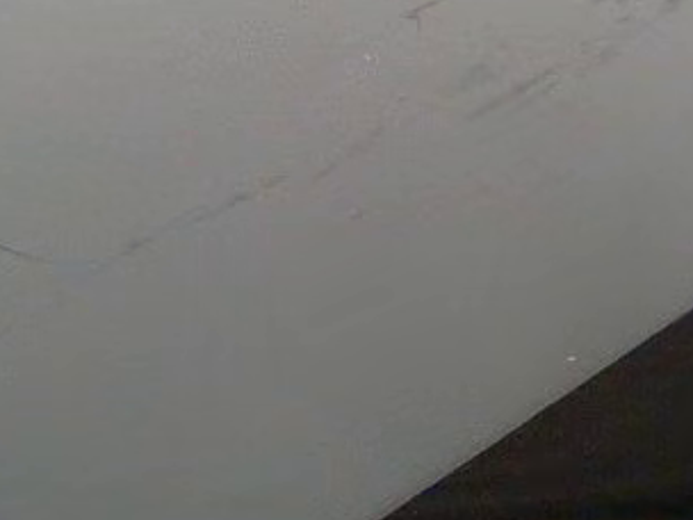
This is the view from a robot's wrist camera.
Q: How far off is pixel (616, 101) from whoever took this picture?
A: Close to 0.489 meters.
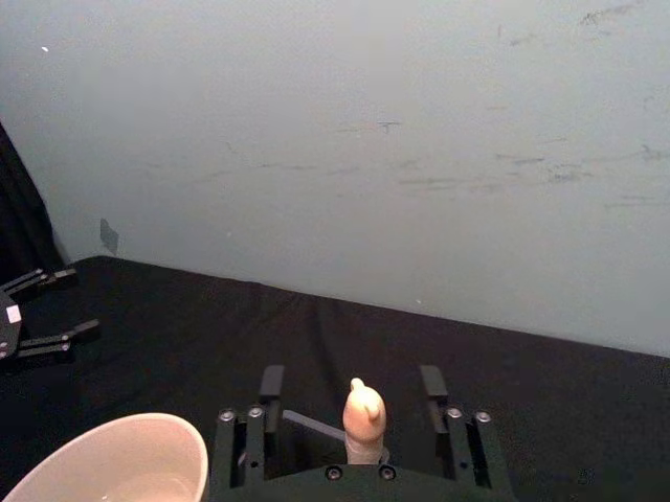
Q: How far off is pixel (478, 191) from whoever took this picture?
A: Close to 0.391 meters.
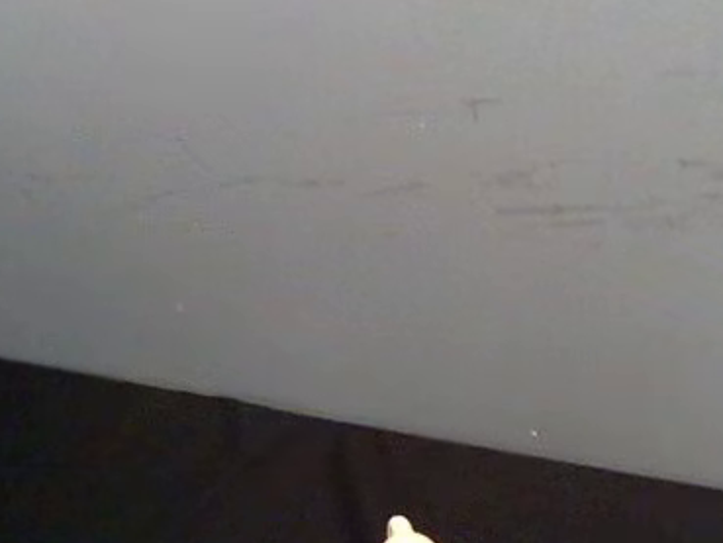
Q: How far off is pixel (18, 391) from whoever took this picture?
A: Close to 0.697 meters.
